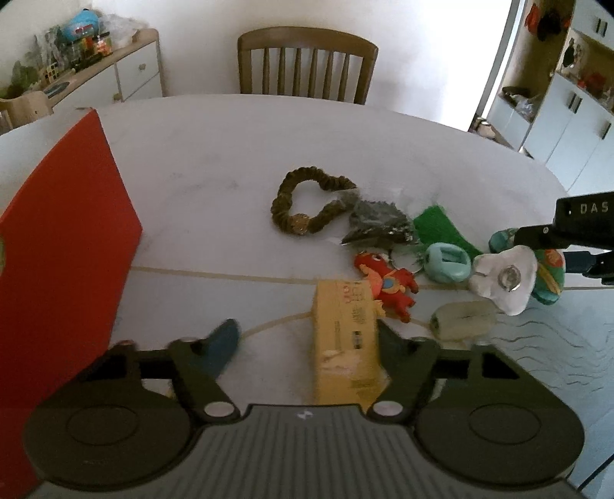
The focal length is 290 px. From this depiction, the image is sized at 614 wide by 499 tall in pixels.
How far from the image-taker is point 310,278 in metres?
0.189

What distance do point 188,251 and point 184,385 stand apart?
0.455ft

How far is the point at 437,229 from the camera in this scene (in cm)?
22.8

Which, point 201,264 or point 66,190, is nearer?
point 66,190

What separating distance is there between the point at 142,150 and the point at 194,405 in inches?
11.74

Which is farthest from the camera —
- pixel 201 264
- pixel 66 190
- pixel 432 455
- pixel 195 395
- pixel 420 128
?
pixel 420 128

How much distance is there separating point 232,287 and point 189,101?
31.3 cm

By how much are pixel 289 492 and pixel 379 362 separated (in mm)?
89

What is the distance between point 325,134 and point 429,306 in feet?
0.713

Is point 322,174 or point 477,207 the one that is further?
point 477,207

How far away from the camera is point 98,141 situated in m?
0.125

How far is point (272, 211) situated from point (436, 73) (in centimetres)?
106.4

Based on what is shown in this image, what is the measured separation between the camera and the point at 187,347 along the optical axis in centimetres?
9.2

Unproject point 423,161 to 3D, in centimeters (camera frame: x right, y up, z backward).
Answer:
(13.4, 10.6, -29.3)

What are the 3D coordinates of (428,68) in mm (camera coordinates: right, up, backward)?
(464, 704, -838)

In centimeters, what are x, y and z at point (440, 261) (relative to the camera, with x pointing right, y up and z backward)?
(9.5, -0.4, -18.5)

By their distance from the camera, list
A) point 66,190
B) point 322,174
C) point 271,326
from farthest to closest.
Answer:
point 322,174 → point 271,326 → point 66,190

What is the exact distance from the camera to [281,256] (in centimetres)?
19.8

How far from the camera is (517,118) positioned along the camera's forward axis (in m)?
1.773

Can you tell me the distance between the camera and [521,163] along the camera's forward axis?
0.345 meters

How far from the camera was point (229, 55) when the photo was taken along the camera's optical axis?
0.814 m

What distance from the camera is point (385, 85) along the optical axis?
916 millimetres

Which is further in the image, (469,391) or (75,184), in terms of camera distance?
(75,184)
